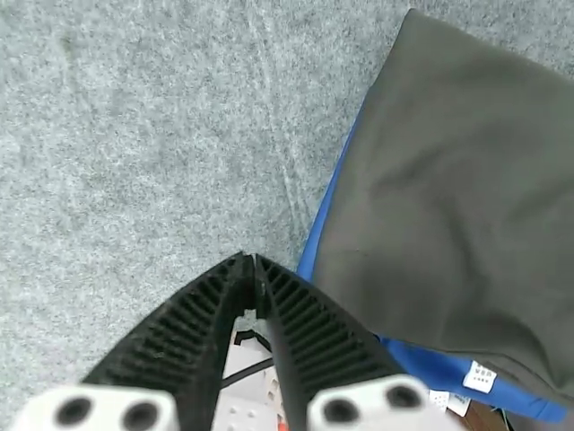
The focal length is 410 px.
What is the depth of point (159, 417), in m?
0.072
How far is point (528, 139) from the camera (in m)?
0.188
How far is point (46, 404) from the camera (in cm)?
7.3
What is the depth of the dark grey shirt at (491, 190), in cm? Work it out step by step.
Physical span ≈ 13.9 cm
Edges: (431, 347), (540, 65)
Span in the image = √((540 − 431)² + (347 − 65)²) = 302 px
Depth = focal length × physical span / span in the image = 410 × 13.9 / 302 = 18.9 cm
